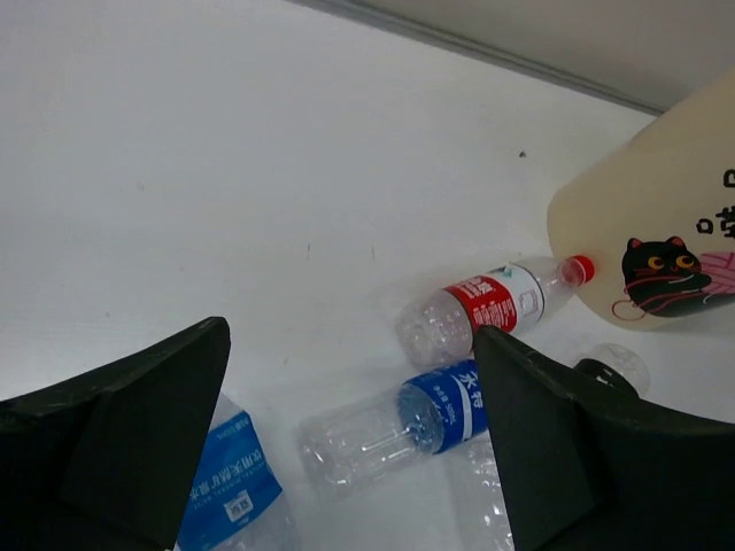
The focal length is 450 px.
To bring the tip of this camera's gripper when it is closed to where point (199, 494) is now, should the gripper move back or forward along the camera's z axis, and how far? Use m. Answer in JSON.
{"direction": "forward", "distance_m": 0.126}

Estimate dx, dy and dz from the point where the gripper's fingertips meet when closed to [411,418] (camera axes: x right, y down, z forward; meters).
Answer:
(0.042, 0.096, 0.216)

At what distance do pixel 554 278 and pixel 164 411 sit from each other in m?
0.41

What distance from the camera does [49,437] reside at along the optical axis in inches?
2.64

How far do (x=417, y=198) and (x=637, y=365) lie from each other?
0.887 feet

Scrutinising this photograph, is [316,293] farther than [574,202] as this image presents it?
No

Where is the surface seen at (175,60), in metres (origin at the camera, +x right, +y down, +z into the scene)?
(-0.190, -0.217, 0.441)

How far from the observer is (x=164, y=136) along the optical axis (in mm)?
408

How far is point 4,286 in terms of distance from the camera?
0.32 meters

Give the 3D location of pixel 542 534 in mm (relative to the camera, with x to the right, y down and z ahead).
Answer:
(36, 52, 91)

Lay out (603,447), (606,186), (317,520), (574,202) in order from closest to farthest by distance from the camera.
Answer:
(603,447) → (317,520) → (606,186) → (574,202)

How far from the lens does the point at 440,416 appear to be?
1.094 feet

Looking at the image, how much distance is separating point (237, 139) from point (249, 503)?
1.046 ft

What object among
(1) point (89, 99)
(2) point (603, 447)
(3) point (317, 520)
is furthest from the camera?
(1) point (89, 99)

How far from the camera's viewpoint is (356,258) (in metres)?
0.43

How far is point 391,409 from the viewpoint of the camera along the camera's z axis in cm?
38.9

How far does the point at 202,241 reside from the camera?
1.262ft

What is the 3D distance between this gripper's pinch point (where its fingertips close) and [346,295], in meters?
0.26

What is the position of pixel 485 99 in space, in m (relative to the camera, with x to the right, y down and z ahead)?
(0.153, -0.234, 0.582)

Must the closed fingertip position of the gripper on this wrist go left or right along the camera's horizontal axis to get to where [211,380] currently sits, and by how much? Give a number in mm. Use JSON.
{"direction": "left", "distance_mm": 41}

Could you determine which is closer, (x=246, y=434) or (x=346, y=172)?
(x=246, y=434)

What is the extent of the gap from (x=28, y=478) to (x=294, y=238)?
36.0 cm

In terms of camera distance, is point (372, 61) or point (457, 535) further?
point (372, 61)

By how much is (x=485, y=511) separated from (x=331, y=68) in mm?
478

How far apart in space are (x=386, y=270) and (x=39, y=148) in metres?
0.31

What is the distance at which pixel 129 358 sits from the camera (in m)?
0.10

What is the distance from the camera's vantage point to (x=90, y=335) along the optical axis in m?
0.33
